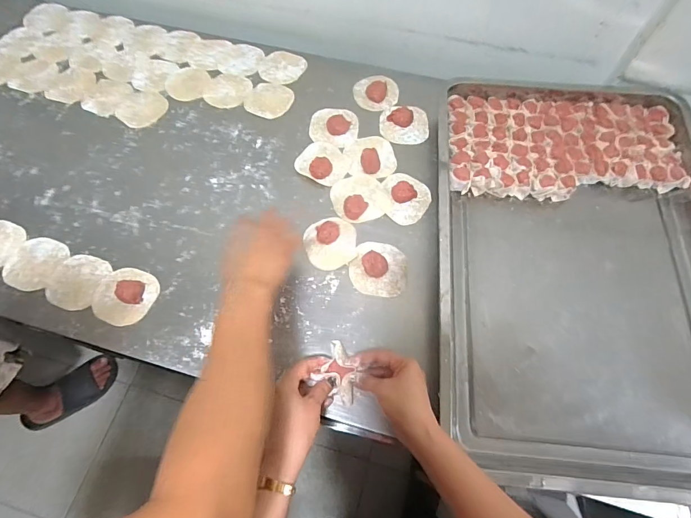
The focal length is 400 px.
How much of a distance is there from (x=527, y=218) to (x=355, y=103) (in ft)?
1.132

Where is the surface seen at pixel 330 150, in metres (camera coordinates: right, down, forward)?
(-0.025, -0.178, 0.646)

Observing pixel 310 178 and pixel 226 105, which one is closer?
pixel 310 178

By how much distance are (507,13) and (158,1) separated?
0.651m

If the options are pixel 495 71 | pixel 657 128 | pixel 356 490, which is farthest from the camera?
pixel 356 490

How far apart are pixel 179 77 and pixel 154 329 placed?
469mm

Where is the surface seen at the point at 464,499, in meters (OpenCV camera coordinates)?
(0.108, 0.218, 0.358)

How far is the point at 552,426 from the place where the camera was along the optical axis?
1.563ft

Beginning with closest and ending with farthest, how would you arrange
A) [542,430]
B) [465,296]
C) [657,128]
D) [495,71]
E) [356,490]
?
[542,430], [465,296], [657,128], [495,71], [356,490]

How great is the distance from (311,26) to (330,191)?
375mm

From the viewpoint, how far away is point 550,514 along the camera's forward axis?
42.96 inches

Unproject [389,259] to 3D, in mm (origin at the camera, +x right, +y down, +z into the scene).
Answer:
(64, 1, 569)

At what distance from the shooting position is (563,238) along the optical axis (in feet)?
1.930

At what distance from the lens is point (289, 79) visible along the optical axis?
0.714 m

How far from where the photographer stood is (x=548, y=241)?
1.920ft

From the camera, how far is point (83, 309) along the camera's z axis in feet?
1.778

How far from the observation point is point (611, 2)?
597mm

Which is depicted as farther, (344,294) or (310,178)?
(310,178)

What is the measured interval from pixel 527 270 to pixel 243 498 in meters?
0.465

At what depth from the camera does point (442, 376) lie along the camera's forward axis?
462 mm

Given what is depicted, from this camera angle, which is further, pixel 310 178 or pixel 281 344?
pixel 310 178

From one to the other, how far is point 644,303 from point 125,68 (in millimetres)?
934

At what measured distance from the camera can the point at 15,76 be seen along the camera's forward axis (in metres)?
0.709
